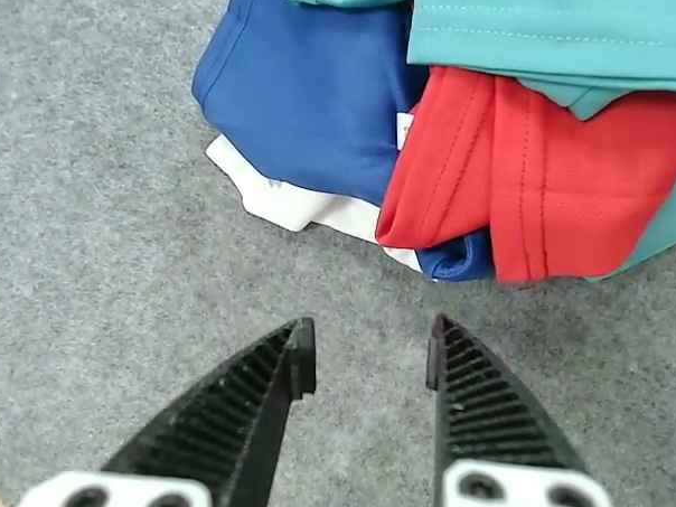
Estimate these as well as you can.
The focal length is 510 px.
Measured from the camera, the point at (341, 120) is 208 mm away.
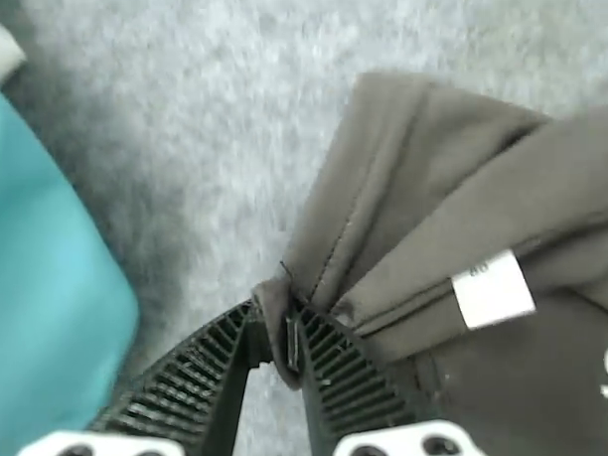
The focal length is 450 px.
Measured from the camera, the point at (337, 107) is 137 mm away.
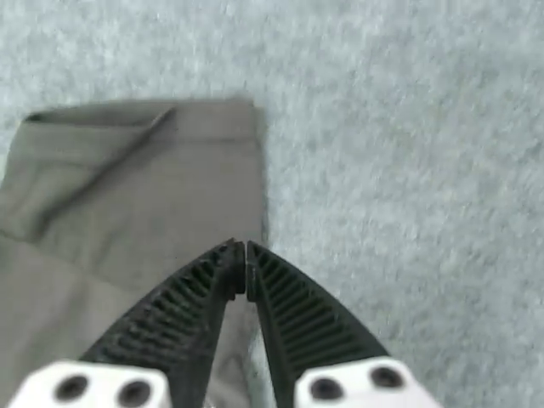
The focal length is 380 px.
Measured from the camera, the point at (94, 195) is 182 mm away.
